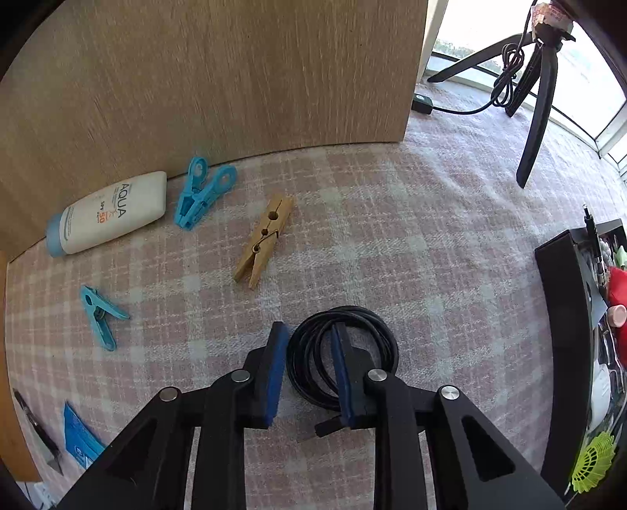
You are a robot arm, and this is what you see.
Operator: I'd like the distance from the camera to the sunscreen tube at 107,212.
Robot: Estimated at 4.8 inches.
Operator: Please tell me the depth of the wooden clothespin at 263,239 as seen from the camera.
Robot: I'd say 5.1 inches.
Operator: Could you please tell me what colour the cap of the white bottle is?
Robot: Greyish blue
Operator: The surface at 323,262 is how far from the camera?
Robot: Approximately 5.4 inches.
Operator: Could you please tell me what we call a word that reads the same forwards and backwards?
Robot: A palindrome
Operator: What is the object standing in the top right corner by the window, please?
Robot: A small black tripod
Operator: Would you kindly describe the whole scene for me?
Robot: A black gripper reaches over a surface covered with a checked cloth, with a coiled cable between its jaws. Several pegs and a white bottle lie further up, near a wooden panel. On the right there is a black tray full of assorted small items, and a tripod stands by a window.
